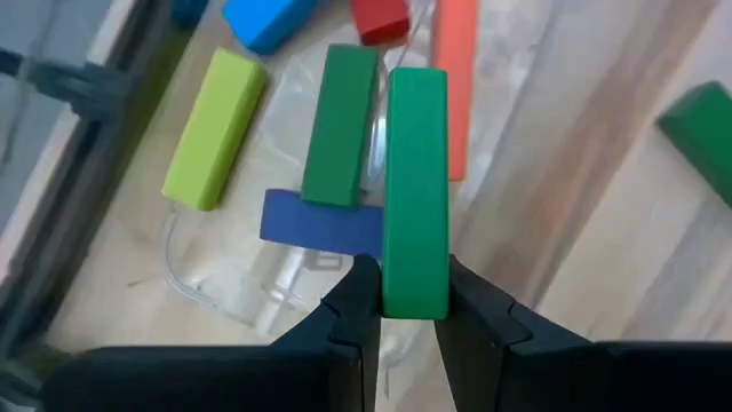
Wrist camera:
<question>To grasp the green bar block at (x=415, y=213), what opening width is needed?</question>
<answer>0.6 inches.</answer>
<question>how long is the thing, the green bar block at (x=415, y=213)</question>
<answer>2.4 inches.</answer>
